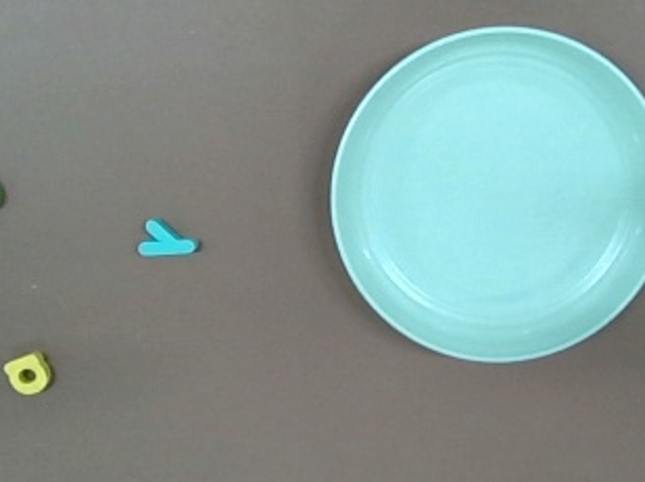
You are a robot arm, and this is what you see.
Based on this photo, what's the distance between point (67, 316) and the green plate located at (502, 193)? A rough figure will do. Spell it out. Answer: two hundred eighty-six millimetres
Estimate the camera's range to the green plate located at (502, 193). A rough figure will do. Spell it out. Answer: four hundred eighty-one millimetres
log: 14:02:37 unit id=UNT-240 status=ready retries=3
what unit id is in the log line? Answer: it's UNT-240
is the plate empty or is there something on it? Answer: the plate is empty.
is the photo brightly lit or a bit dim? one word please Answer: dim
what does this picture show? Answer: a round turquoise plate on a brownish-grey surface, with a small blue y-shaped piece, a small yellow piece with a hole in it, and a bit of something dark green at the left edge.
